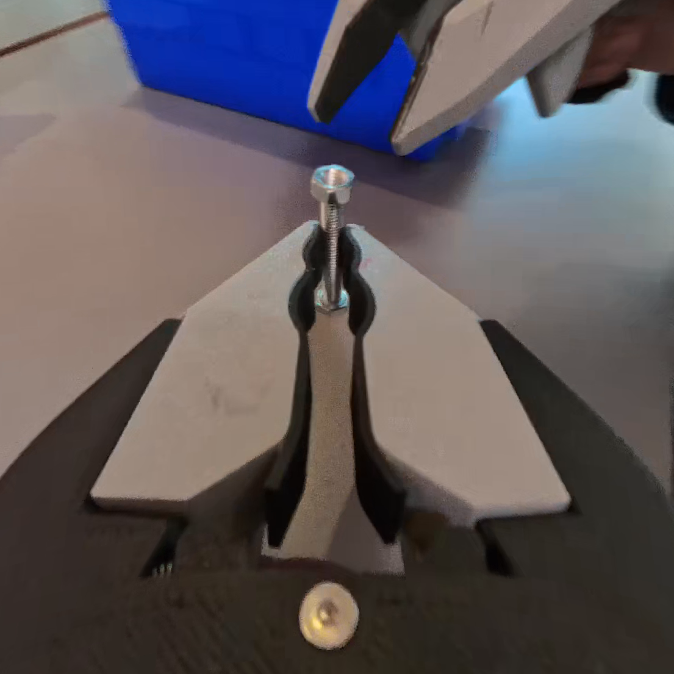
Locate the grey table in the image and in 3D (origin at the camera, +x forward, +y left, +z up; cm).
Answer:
(66,226), at (28.3, 16.1, 6.7)

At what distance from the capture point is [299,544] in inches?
7.13

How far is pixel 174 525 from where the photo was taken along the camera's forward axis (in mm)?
66

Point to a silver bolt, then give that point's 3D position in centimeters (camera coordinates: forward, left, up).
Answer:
(333, 255), at (12.9, 0.1, 2.3)

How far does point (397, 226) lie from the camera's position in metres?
0.29

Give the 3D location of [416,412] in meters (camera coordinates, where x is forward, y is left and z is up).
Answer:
(0.079, -0.012, -0.011)

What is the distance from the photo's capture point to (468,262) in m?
0.27

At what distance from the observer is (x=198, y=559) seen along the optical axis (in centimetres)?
6.1

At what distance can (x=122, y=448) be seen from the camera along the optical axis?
0.241ft

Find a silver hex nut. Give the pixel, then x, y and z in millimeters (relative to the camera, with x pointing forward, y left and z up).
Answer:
(332, 185), at (116, 1, 38)

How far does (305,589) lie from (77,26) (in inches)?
24.62

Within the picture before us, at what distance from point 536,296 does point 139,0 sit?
33.9 cm

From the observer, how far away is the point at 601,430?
3.02 inches

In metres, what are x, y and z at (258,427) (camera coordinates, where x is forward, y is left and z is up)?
(0.077, 0.012, -0.013)

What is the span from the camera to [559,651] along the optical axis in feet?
0.17

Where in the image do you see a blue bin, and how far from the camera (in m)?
(230, 17), 0.302 m

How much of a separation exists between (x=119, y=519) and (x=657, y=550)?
0.07 meters
